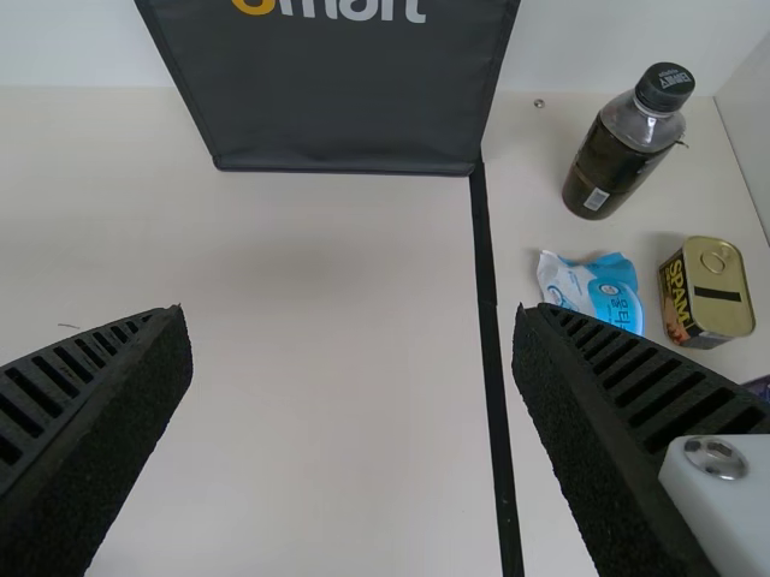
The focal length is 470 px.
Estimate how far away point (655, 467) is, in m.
0.065
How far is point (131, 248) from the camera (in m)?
0.498
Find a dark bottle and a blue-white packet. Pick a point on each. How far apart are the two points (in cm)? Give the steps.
Dark bottle: pixel (622, 144), depth ≈ 43.0 cm
Blue-white packet: pixel (592, 289), depth ≈ 43.2 cm
Difference across the image ≈ 13.5 cm
Depth difference = 43.2 − 43.0 = 0.2 cm
Total distance = √(difference across the image² + depth difference²) = √(13.5² + 0.2²) = 13.5 cm
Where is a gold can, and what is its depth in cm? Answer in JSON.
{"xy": [706, 293], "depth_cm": 44.2}
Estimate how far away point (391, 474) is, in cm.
40.8
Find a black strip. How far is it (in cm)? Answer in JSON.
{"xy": [491, 360], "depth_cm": 45.5}
